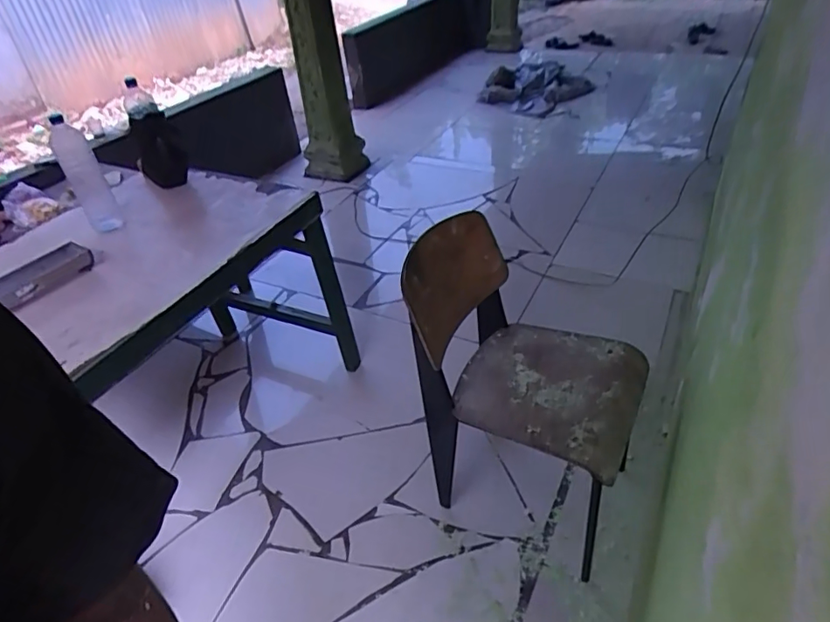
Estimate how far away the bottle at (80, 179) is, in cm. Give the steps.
Edge pixels: (53, 113), (113, 230)
True size ≈ 33.9 cm
Size in the image = √((113 - 53)² + (230 - 113)²) = 131 px
Focal length ≈ 540 px
Distance from the camera = focal length × true size / size in the image = 540 × 33.9 / 131 = 139.7 cm
